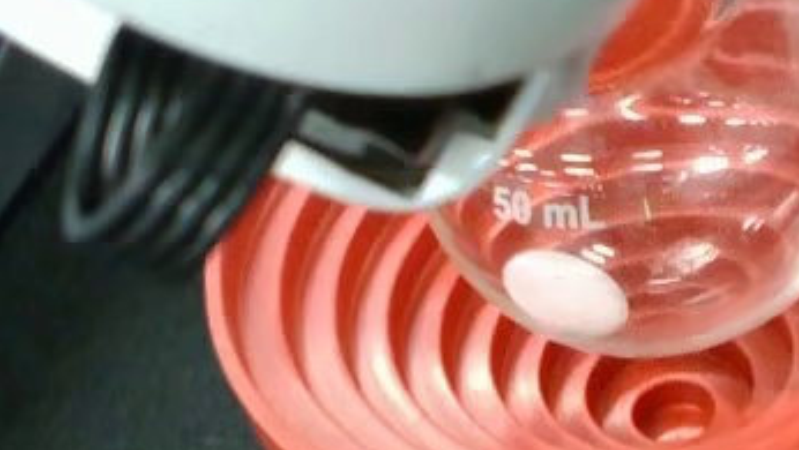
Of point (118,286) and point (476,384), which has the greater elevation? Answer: point (476,384)
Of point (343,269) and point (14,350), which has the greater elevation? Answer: point (343,269)
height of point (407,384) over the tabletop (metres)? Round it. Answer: 0.03
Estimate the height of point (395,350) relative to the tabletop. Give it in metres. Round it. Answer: 0.03
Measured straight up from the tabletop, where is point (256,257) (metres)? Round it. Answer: 0.04
